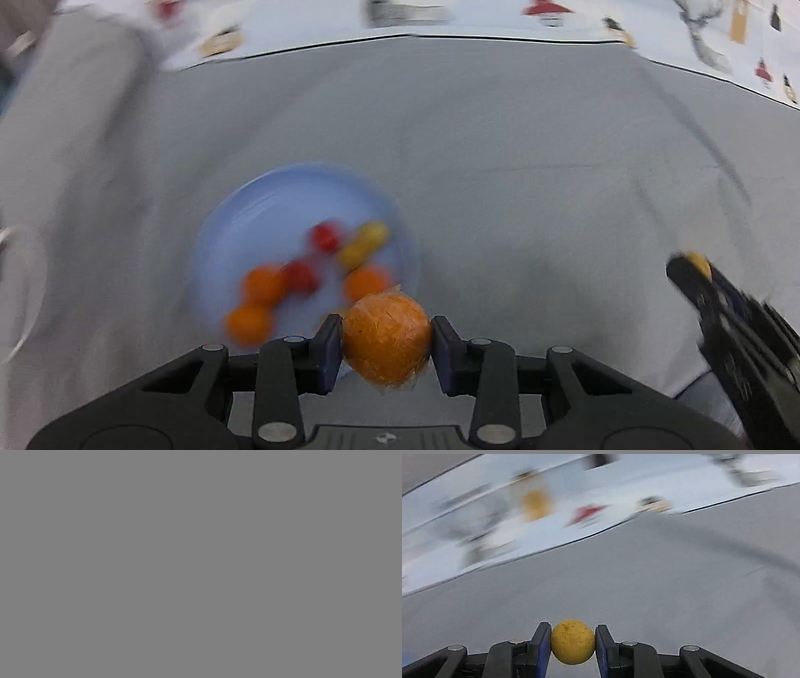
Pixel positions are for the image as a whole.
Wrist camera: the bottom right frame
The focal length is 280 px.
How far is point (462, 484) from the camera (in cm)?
57.7
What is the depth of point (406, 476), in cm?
55.3
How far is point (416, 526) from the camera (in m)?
0.60
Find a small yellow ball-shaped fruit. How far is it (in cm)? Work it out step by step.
Position in the image: (573, 642)
Opposite edges: (573, 619), (573, 665)
Size in the image = 665 - 619 = 46 px
Real size ≈ 2.2 cm
Depth = focal length × real size / size in the image = 280 × 2.2 / 46 = 13.4 cm
